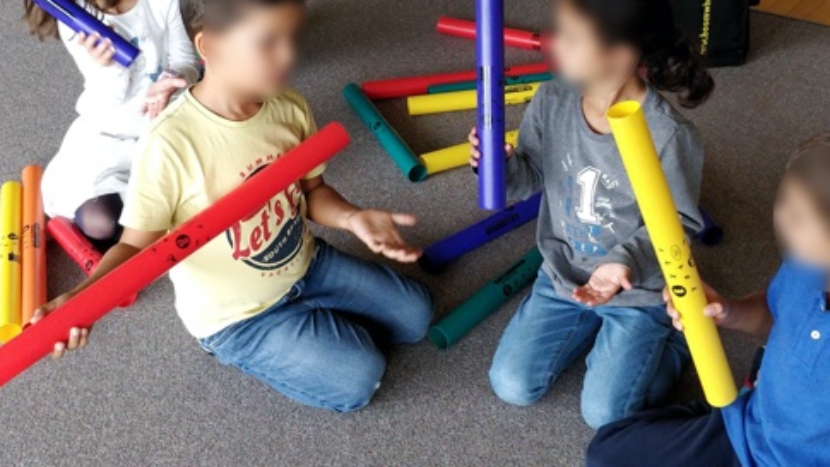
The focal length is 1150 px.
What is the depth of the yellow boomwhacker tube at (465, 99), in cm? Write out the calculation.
Endpoints: (406, 106), (534, 93)
Physical span ≈ 26.4 cm
Span in the image = sqrt((534 - 406)^2 + (106 - 93)^2) = 129 px
Depth = focal length * physical span / span in the image = 1150 * 26.4 / 129 = 235.3 cm
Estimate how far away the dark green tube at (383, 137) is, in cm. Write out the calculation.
Endpoints: (346, 85), (422, 181)
Physical span ≈ 23.8 cm
Span in the image = sqrt((422 - 346)^2 + (181 - 85)^2) = 122 px
Depth = focal length * physical span / span in the image = 1150 * 23.8 / 122 = 224.3 cm
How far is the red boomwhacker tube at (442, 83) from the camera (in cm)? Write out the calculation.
Endpoints: (363, 92), (548, 71)
Physical span ≈ 39.0 cm
Span in the image = sqrt((548 - 363)^2 + (92 - 71)^2) = 186 px
Depth = focal length * physical span / span in the image = 1150 * 39.0 / 186 = 241.1 cm
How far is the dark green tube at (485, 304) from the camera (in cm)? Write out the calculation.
Endpoints: (432, 343), (541, 258)
Physical span ≈ 22.1 cm
Span in the image = sqrt((541 - 432)^2 + (343 - 258)^2) = 138 px
Depth = focal length * physical span / span in the image = 1150 * 22.1 / 138 = 184.2 cm
